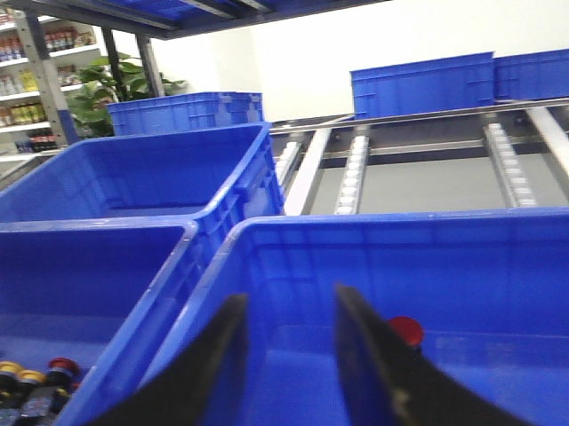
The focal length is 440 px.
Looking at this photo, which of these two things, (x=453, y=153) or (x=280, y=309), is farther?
(x=453, y=153)

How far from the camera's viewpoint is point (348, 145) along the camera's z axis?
1133 millimetres

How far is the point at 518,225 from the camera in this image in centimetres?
41.9

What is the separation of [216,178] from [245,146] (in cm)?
9.9

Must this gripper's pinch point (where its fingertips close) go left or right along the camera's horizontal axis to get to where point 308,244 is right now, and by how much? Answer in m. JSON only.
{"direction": "right", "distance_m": 0.026}

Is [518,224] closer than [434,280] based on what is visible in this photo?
Yes

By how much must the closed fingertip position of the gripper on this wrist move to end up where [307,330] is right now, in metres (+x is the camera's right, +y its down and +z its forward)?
(0.029, 0.129, 0.435)

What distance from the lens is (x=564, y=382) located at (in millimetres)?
431

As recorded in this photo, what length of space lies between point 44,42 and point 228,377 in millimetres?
1729

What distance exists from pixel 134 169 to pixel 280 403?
60.0 cm

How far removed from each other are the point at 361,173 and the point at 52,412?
0.685 meters

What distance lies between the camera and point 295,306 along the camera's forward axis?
542 mm

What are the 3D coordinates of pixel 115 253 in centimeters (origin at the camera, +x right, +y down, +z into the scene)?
(-21.7, 6.6, 57.3)

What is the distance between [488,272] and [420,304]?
82 millimetres

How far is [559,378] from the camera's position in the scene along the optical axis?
43.5 cm

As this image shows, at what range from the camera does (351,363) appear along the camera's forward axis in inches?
3.69

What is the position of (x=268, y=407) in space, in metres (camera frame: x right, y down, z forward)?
(-0.014, 0.221, 0.475)

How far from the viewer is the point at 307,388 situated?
0.487 metres

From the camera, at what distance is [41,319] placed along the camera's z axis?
67.6 centimetres

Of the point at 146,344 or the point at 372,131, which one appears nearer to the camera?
the point at 146,344

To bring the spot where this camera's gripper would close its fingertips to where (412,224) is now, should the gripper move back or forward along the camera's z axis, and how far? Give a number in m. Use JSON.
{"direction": "forward", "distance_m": 0.328}

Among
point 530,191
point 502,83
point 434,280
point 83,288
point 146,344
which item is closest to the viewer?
point 146,344

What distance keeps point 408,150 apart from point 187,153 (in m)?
0.551

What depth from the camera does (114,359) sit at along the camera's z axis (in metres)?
0.360

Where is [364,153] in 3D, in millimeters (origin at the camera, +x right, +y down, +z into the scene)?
(193, -115, 1029)

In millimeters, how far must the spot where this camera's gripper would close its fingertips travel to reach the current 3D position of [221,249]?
353

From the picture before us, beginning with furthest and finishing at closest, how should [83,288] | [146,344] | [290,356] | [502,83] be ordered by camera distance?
1. [502,83]
2. [83,288]
3. [290,356]
4. [146,344]
